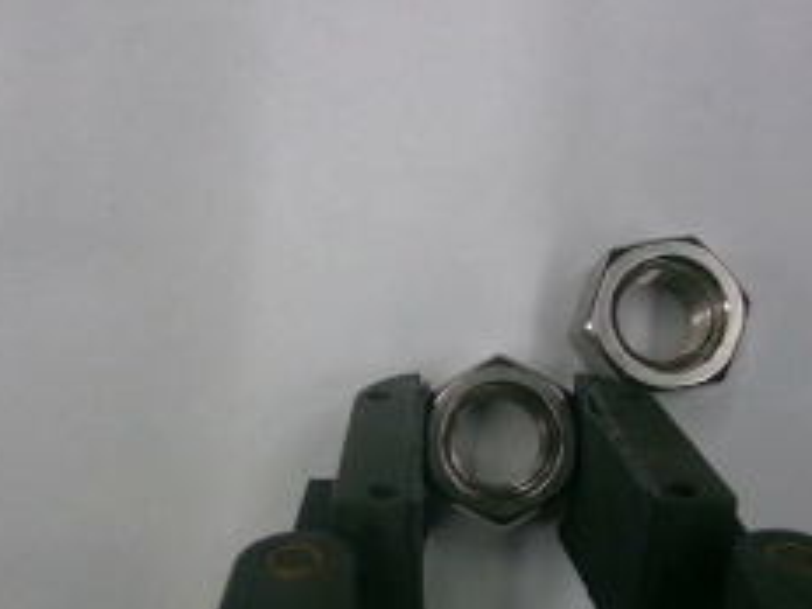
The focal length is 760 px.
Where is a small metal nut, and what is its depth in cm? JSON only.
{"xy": [677, 267], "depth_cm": 10.5}
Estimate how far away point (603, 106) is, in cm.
11.6
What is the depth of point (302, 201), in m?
0.114
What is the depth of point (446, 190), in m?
0.115
